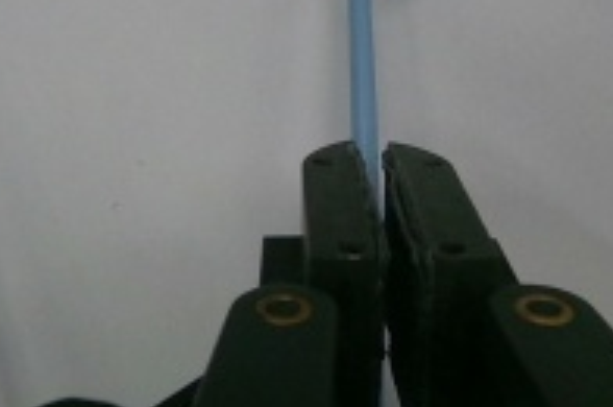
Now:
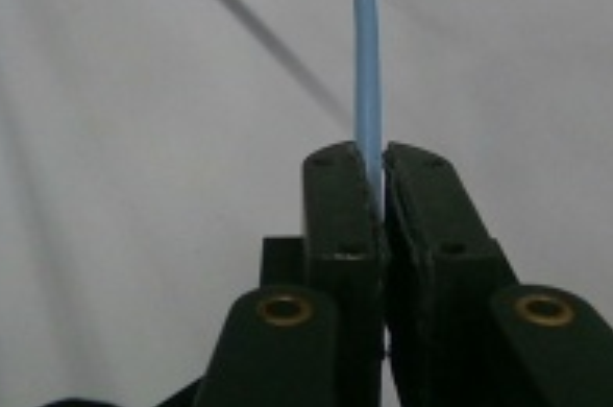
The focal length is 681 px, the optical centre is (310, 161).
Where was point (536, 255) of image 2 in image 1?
[523, 181]
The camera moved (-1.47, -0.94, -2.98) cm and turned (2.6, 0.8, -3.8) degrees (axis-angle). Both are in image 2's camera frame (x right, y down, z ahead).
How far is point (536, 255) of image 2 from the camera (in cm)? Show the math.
Match in image 1: (523, 181)
Lens distortion: small
Corrected for the turn = (523, 181) rotated by (-2.6, -0.8, 3.8) degrees = (510, 226)
Shift in y = 226 - 255 = -29 px
Pixels from centre = 226 - 161 = 65 px
Depth = (focal length × move down - pixels from centre × move ahead) / shift = (681 × (-0.94) - 65 × (-2.98)) / (-29) = (-640.14 - (-193.7)) / (-29) = -446.44 / (-29) = 15.4 cm
